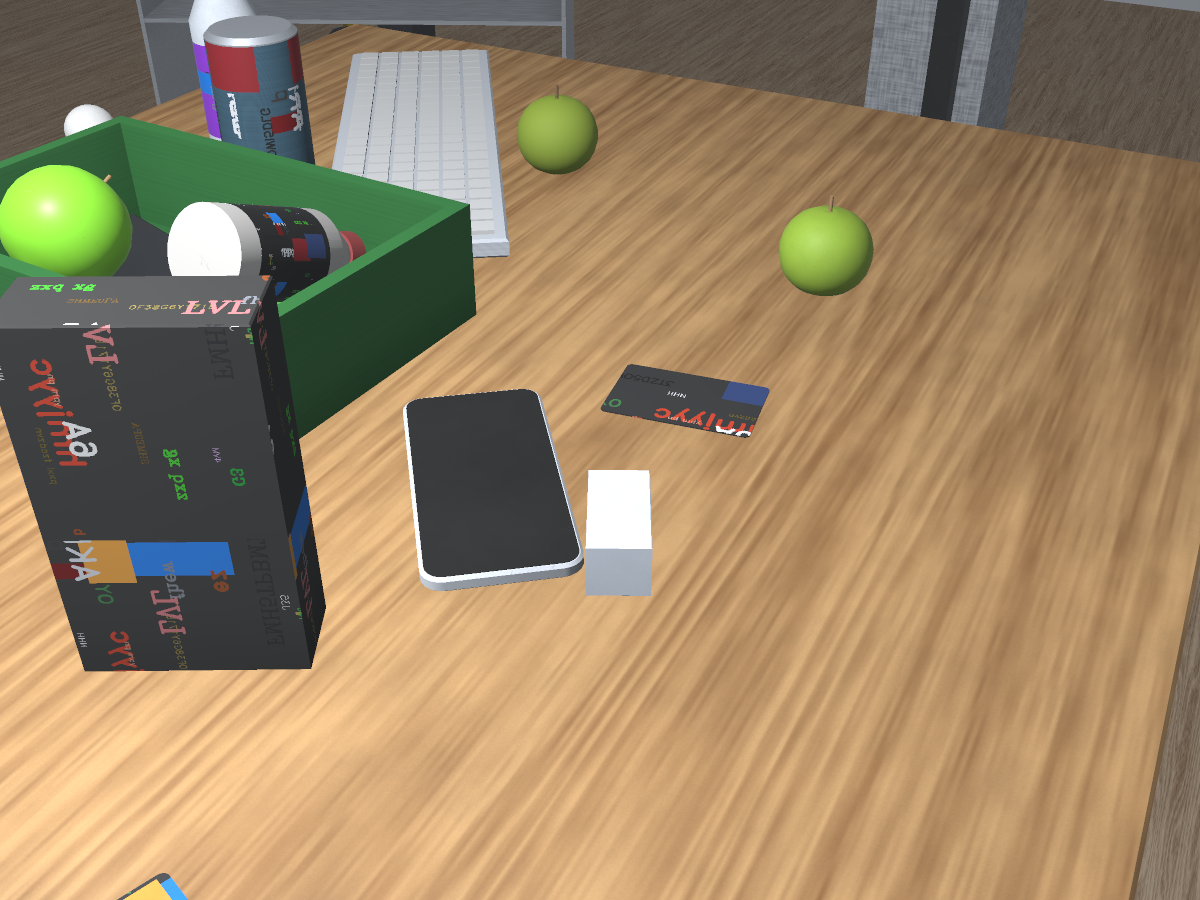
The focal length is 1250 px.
farthest of the keyboard at [428, 132] and the block at [619, 533]: the keyboard
the phone at [488, 491] camera range: 0.624 m
estimated depth of the card at [687, 400]: 0.709 m
depth to point [1058, 133]: 3.389 m
point [863, 588] range from camera: 0.576 m
distance from camera to point [277, 43]: 0.879 m
distance camera to point [235, 415]: 0.458 m
estimated 3D distance, the block at [619, 533] to the card at [687, 400]: 0.164 m
